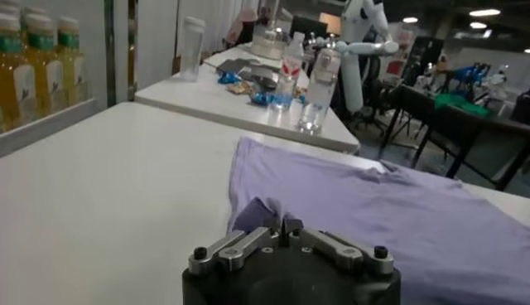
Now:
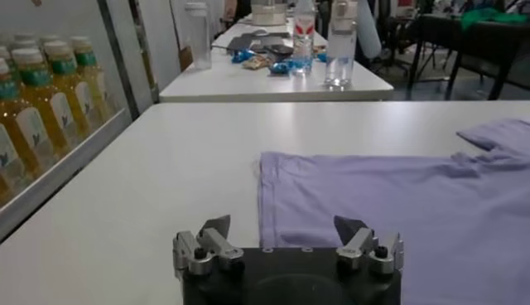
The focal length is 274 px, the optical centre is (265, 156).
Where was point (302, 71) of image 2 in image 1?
[280, 107]
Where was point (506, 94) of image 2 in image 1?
[462, 174]
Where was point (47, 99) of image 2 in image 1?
[11, 68]
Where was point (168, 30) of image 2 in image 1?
[169, 36]
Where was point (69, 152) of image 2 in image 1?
[19, 126]
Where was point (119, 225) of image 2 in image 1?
[40, 213]
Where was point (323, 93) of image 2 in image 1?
[293, 132]
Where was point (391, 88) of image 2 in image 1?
[356, 143]
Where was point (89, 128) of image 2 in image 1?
[50, 107]
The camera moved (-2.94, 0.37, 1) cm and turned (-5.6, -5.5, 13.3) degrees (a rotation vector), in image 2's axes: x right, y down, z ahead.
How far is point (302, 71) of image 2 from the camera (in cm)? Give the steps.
Same point in image 1: (280, 107)
Lens distortion: small
With the camera's turn undone = (280, 107) rotated by (5.6, 5.5, -13.3) degrees = (292, 73)
Shift in x = 292 - 302 = -10 px
Pixels from centre = 292 - 265 = 27 px
Depth = (focal length · move right - pixels from centre · move ahead) / shift = (274 · (-2.94) - 27 · 1) / (-10) = (-805.56 - 27) / (-10) = -832.56 / (-10) = 83.3 cm
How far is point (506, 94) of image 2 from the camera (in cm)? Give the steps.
Same point in image 1: (462, 174)
Lens distortion: small
With the camera's turn undone = (462, 174) rotated by (5.6, 5.5, -13.3) degrees = (502, 95)
Shift in x = 502 - 506 = -4 px, too small to triangulate
Depth ≈ 276.2 cm
